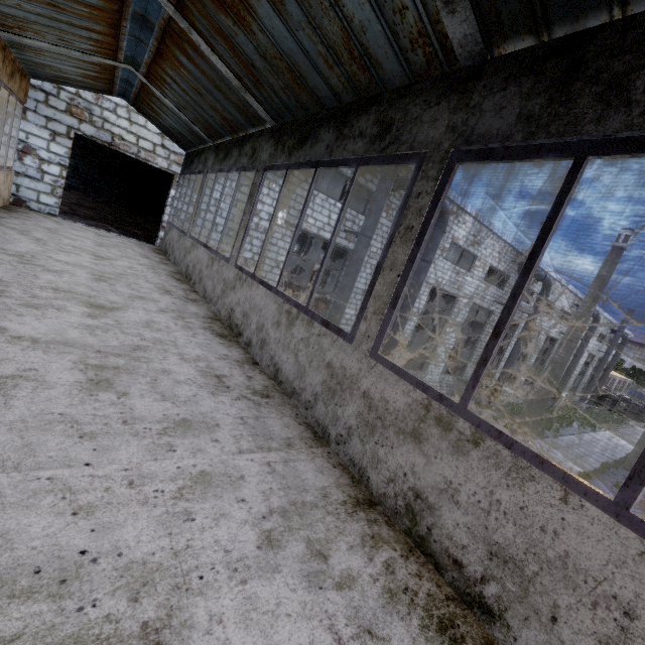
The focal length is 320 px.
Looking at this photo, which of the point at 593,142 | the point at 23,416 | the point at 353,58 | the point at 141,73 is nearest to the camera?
the point at 593,142

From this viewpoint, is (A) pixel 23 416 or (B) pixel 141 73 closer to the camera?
(A) pixel 23 416

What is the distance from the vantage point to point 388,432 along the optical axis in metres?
2.16

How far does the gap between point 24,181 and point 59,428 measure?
9426 millimetres

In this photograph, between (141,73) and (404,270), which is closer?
(404,270)

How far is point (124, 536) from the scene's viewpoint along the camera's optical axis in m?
1.34

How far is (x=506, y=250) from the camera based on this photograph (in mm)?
20406

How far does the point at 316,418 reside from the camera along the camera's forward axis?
275 cm

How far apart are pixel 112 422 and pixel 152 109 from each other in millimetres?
8401

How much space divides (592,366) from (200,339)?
49.6 m

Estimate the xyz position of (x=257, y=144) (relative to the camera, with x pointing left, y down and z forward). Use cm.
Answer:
(101, -276, 500)

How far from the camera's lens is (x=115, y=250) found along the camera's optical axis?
711 centimetres

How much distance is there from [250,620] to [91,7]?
20.9 ft

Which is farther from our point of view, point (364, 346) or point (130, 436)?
point (364, 346)

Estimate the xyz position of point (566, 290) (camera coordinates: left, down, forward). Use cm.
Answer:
(-2086, -271, 2753)

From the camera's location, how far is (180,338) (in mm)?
3629

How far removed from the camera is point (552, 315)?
2778 cm

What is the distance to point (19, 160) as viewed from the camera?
306 inches

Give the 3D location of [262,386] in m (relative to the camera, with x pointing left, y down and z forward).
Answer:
(0.59, 0.63, 3.19)

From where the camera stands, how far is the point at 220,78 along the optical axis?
172 inches

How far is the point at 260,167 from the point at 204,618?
4.91 meters

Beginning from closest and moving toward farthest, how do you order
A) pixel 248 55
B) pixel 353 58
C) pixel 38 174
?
pixel 353 58 → pixel 248 55 → pixel 38 174

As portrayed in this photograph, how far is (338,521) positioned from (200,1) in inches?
188
